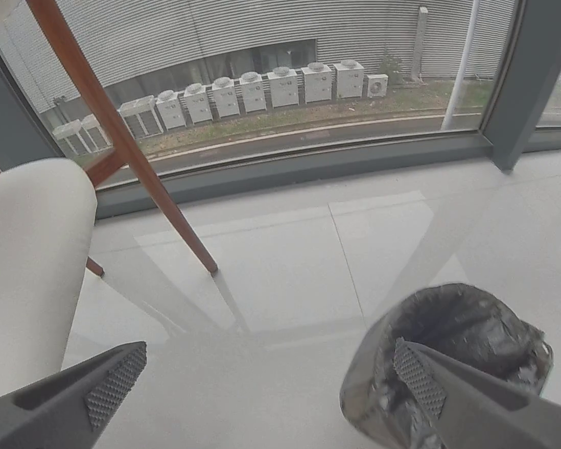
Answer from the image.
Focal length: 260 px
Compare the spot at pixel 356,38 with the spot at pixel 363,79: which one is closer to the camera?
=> That's the spot at pixel 356,38.
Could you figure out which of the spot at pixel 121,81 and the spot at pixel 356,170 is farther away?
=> The more distant is the spot at pixel 356,170.
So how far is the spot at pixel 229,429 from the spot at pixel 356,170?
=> Just about 0.727 m.
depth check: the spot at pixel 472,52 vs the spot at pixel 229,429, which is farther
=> The spot at pixel 472,52 lies farther out.
